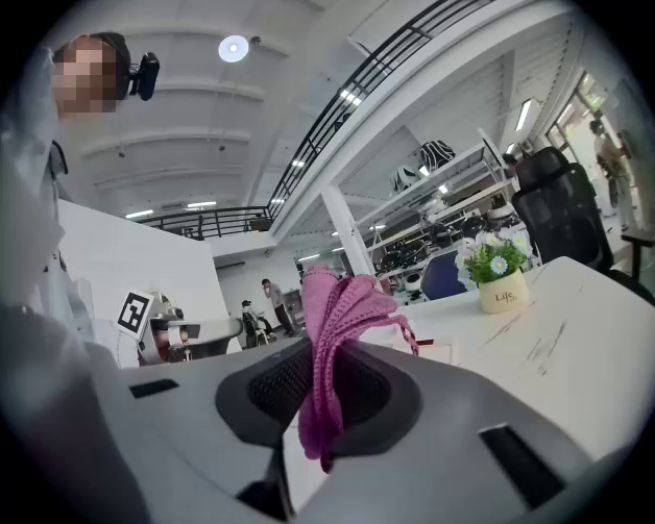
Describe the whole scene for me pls A gripper is holding a bunched pink knitted or woven item over a white marble-look table with a small pot of flowers on it. Someone wearing a head-mounted device is close by on the left, with their face pixelated. Behind is a bright, high-ceilinged workspace with a railed upper level, shelving, chairs and other people.
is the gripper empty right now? No, it's holding something
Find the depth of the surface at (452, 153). It's about 4.0ft away.
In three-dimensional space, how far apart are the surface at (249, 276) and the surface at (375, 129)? Around 15.8ft.
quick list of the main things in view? gripper, fabric item, potted flowers, table, office chair, black-and-white marker, people, railing
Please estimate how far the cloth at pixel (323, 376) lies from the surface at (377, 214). They're about 7.4ft apart.
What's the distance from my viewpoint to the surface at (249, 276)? The camera is 15.2ft from the surface at (249, 276).
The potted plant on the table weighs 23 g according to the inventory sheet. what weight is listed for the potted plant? 23 g
